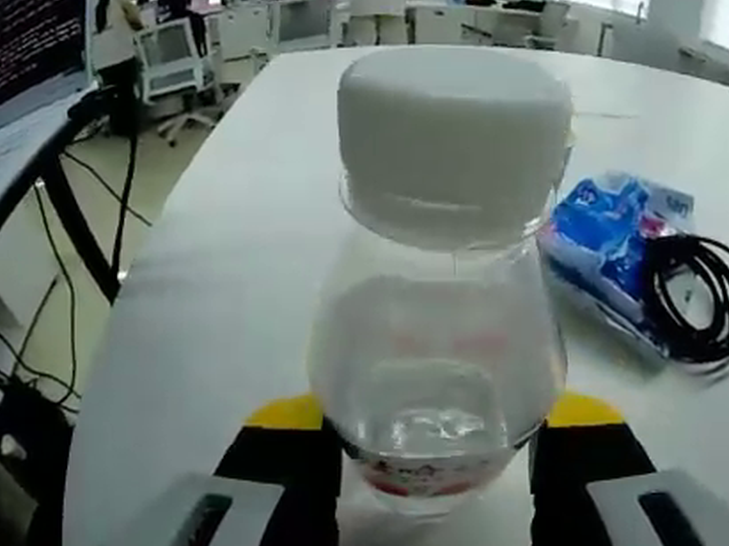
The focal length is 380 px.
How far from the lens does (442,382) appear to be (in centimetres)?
6.5

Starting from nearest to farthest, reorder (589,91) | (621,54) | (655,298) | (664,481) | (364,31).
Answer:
1. (664,481)
2. (655,298)
3. (589,91)
4. (621,54)
5. (364,31)

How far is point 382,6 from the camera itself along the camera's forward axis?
219.8cm

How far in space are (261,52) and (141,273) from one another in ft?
7.826

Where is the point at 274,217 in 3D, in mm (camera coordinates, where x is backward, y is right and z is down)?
(-332, -83, -49)

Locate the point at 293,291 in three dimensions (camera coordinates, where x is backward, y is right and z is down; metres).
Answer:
(-0.263, -0.050, 0.014)

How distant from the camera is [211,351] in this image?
22.9cm

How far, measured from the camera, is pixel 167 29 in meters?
1.859

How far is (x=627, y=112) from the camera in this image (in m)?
0.521

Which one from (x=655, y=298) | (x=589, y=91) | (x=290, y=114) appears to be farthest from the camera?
(x=589, y=91)

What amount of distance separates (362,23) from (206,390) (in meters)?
2.882

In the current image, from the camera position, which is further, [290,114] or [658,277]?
[290,114]

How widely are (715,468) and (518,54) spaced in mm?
1110

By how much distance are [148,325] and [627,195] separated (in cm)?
39.1

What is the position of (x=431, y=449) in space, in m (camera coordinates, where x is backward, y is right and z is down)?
(-0.070, 0.012, 0.036)

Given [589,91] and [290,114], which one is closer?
[290,114]

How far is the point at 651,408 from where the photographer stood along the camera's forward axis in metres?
0.162

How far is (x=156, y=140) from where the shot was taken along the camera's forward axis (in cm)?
250.4

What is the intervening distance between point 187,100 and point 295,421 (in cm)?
307.5

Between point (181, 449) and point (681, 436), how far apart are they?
283 millimetres

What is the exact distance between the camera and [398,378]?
65 mm

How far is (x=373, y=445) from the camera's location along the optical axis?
0.237ft

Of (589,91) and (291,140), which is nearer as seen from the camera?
(291,140)
